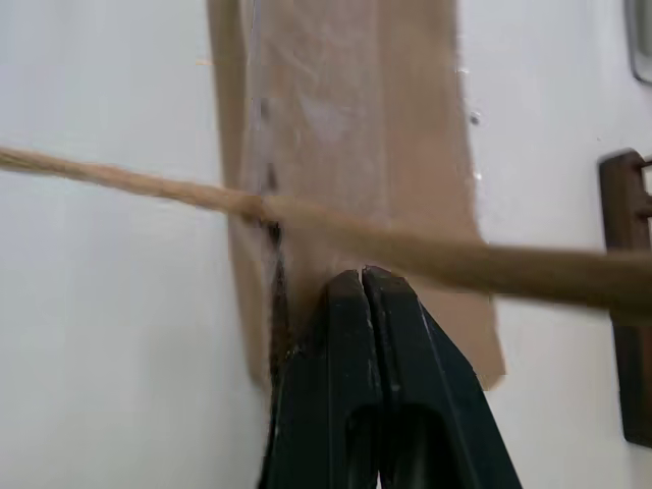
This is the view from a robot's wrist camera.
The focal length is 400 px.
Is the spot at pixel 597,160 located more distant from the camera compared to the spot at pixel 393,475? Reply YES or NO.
YES

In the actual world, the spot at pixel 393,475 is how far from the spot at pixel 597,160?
33.0 centimetres

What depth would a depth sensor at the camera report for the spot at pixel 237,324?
17.2 centimetres

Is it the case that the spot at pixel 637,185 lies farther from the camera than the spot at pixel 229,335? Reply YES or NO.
YES

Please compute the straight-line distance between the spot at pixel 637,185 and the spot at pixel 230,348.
30.7 centimetres

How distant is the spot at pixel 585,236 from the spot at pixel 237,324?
25.7 centimetres

